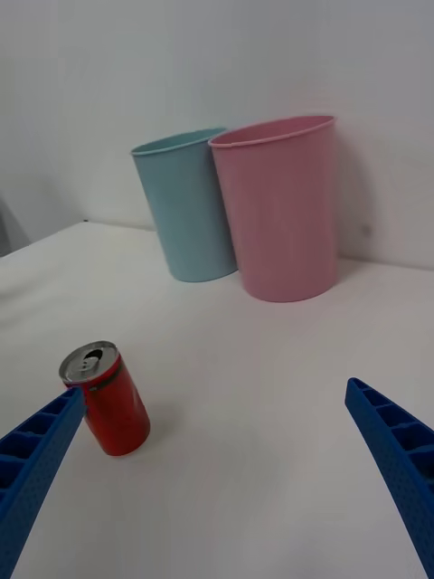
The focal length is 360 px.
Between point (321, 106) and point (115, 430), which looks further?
point (321, 106)

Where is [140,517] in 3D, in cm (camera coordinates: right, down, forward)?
(-5.9, 18.3, 28.5)

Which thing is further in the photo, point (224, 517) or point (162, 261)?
point (162, 261)

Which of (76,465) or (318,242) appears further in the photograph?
(318,242)

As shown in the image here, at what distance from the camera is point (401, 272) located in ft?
1.689

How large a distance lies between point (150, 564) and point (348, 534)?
0.143 m

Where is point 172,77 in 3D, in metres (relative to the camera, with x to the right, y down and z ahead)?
(-0.074, -0.389, 0.638)

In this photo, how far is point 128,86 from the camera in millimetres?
720

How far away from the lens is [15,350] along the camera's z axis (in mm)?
546

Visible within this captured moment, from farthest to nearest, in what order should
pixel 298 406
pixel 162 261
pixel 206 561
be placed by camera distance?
pixel 162 261, pixel 298 406, pixel 206 561

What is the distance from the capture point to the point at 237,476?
299 millimetres

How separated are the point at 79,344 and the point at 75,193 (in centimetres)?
73.2

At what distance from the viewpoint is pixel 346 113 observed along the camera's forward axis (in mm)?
480

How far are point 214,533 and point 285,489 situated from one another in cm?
6.3

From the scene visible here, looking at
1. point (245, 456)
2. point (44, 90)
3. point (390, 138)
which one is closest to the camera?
point (245, 456)

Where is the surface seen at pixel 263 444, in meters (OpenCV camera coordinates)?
(0.046, 0.138, 0.321)

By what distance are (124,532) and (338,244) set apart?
496 millimetres

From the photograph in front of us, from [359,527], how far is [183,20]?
2.300ft

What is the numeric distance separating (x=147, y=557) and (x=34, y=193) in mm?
1349

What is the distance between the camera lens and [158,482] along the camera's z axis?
1.014 feet

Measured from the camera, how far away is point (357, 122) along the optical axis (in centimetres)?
47.7

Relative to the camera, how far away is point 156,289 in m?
0.629

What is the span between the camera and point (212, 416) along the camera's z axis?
360 mm
